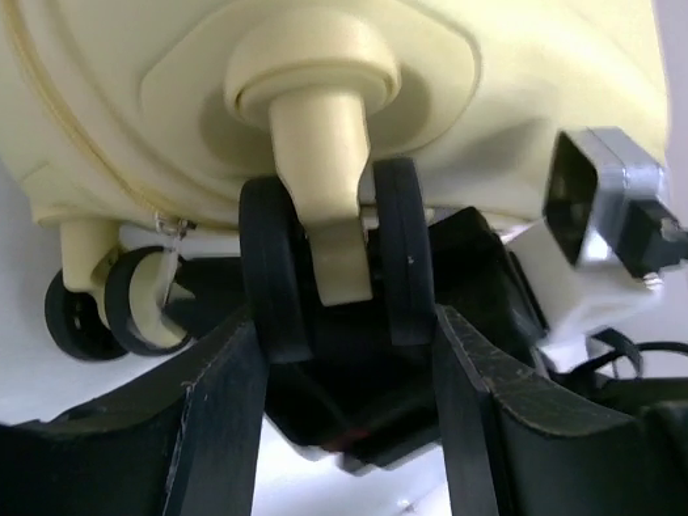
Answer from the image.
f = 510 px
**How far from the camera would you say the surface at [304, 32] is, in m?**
0.116 m.

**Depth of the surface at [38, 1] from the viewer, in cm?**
13.7 cm.

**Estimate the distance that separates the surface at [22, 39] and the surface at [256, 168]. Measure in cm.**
7.0 cm.

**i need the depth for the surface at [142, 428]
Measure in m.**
0.063 m.

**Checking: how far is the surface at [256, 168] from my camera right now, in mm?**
159 mm.

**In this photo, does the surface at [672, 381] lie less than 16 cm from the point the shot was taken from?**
No.

